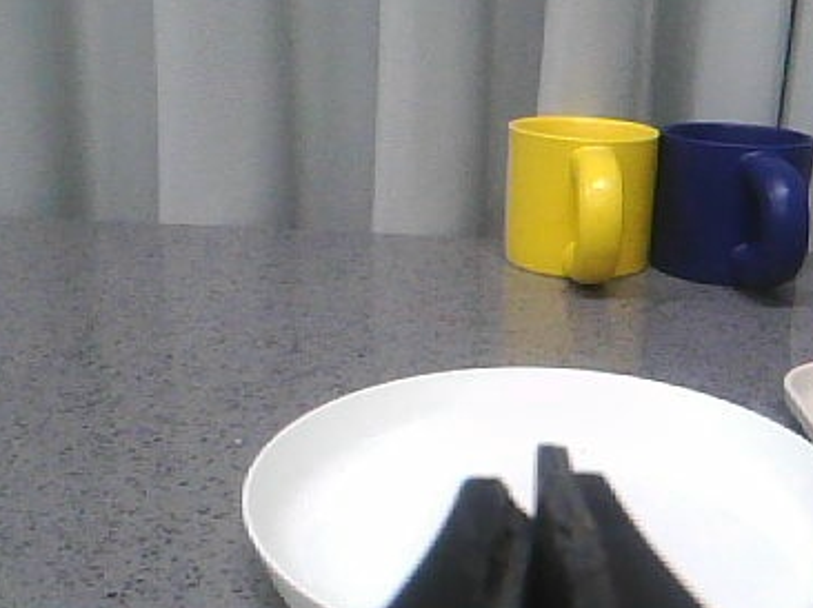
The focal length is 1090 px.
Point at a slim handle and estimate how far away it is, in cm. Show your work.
Position in the image: (594, 258)
Edge pixels: (589, 283), (601, 146)
Span in the image = sqrt((601 - 589)^2 + (283 - 146)^2) = 138 px
Physical span ≈ 7.5 cm
Distance from the camera = focal length * physical span / span in the image = 1090 * 7.5 / 138 = 59.2 cm
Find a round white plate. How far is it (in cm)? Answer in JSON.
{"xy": [756, 520], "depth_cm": 34.9}
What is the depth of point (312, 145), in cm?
71.7
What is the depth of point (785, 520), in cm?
34.5
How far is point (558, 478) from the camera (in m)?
0.117
